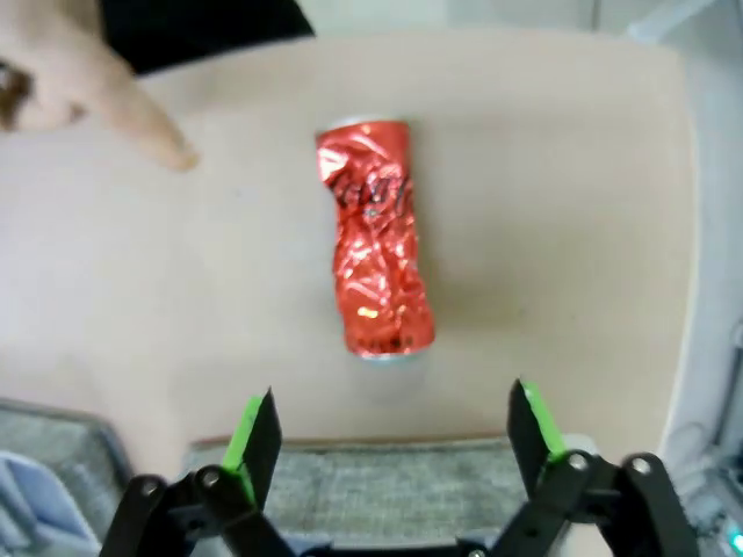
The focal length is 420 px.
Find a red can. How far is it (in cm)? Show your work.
Location: (374, 255)
Opposite edges: (359, 122), (390, 355)
Span in the image = √((390 − 359)² + (355 − 122)²) = 235 px
Real span ≈ 11.8 cm
Depth = focal length × real span / span in the image = 420 × 11.8 / 235 = 21.1 cm
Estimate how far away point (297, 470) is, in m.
0.26
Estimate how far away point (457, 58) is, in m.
0.23
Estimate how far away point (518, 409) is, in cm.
12.7
